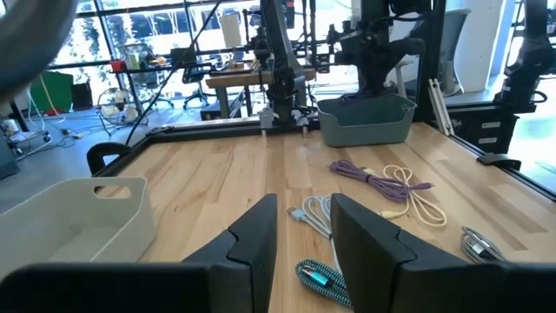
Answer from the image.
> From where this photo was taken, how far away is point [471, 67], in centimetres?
Around 399.0 centimetres.
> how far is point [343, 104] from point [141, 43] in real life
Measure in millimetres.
Around 4491 millimetres.
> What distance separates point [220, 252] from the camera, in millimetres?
Around 62 millimetres.
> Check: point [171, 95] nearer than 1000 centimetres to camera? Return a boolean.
True
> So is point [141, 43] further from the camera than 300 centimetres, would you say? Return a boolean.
True
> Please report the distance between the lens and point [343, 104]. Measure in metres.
Around 0.700 metres.
